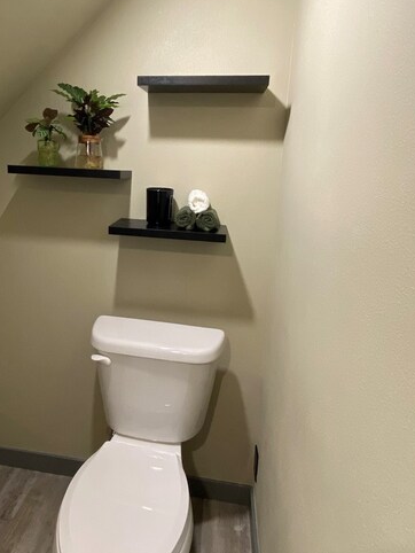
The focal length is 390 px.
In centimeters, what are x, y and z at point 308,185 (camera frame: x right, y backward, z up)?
(23, -95, 23)

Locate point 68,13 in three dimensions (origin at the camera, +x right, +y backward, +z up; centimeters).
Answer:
(-46, -115, 87)

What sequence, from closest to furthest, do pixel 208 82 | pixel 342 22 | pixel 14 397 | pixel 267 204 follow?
pixel 342 22 < pixel 208 82 < pixel 267 204 < pixel 14 397

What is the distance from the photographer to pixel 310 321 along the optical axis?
0.89 m

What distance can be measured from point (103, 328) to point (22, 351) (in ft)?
1.72

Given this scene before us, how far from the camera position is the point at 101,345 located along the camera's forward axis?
52.0 inches

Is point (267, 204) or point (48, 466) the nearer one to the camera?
point (267, 204)

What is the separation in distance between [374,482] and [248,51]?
4.11 ft

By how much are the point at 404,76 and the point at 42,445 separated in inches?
74.7

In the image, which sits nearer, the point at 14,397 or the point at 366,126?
the point at 366,126

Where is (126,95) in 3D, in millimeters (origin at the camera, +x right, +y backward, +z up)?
(-296, -1314, 655)

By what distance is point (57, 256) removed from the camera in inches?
58.6

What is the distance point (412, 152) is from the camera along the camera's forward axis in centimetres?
47

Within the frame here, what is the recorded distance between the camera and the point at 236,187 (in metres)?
1.40

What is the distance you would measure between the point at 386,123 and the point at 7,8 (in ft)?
3.45

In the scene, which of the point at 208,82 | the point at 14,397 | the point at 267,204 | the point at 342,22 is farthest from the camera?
the point at 14,397

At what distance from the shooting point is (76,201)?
1418 millimetres

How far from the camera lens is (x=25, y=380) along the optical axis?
1.66 m

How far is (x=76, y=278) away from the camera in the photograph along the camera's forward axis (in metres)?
1.51

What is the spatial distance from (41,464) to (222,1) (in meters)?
2.02

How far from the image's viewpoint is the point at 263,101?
4.31ft

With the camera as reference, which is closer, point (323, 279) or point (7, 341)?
point (323, 279)

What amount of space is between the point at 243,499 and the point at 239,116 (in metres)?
1.54
